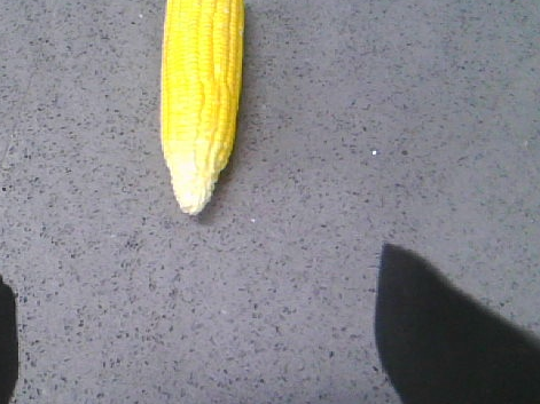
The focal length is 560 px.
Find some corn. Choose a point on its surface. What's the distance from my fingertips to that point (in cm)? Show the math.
Where the fingertips would meet: pixel (203, 309), depth ~ 11.7 cm
Corn: pixel (204, 20), depth ~ 34.1 cm
Ahead = object depth - fingertip depth = 34.1 - 11.7 = 22.4 cm
Right of the fingertips ~ 0.6 cm
Down from the fingertips ~ -11.3 cm
Distance = sqrt(ahead**2 + right**2 + down**2) = sqrt(22.4**2 + 0.6**2 + (-11.3)**2) = 25.1 cm
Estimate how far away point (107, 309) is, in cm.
28.4
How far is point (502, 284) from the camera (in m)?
0.289
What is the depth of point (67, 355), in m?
0.271
